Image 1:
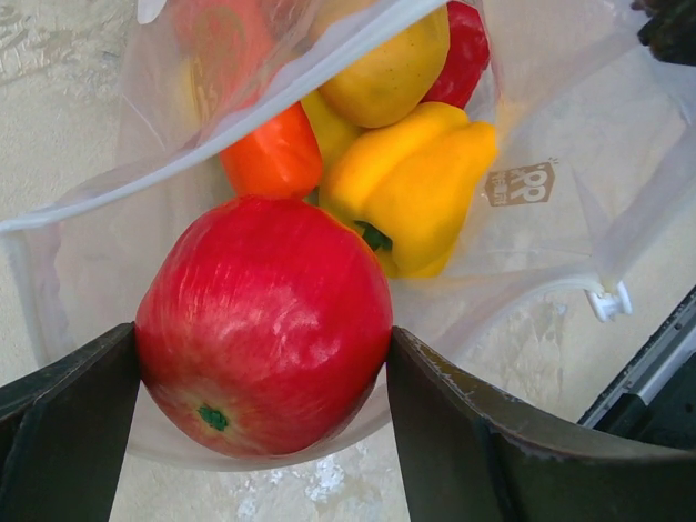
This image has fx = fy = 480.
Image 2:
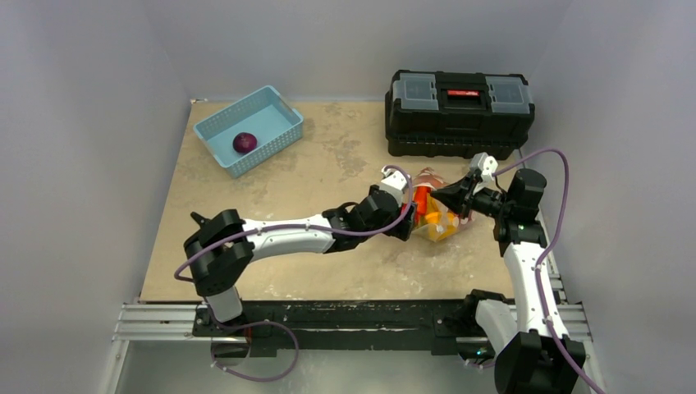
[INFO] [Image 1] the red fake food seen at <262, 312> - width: 2.6 inches
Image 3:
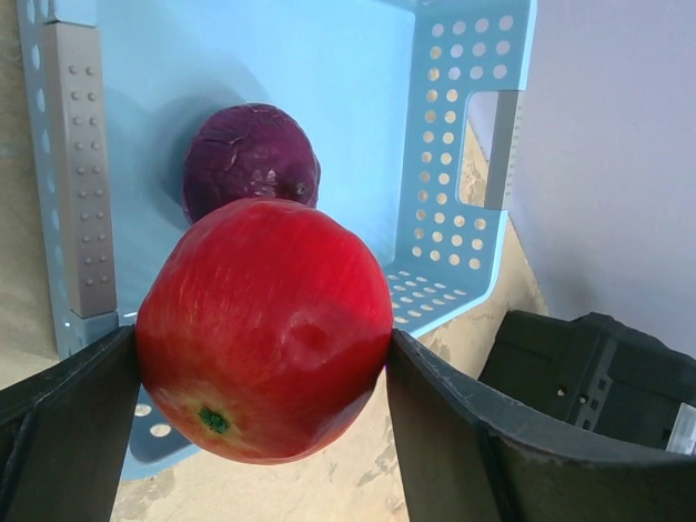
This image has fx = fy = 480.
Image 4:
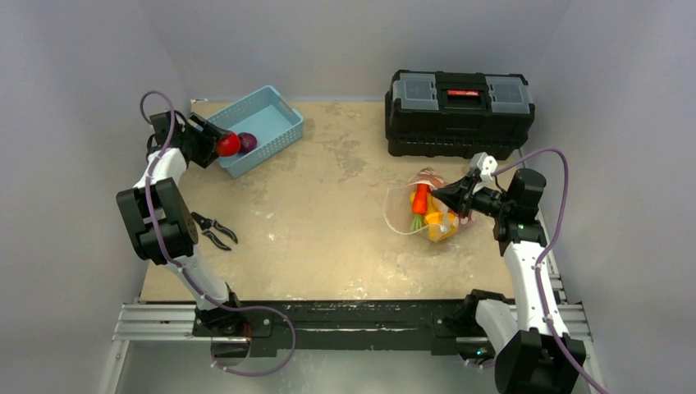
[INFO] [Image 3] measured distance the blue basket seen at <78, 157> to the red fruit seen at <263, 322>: 2.6 inches
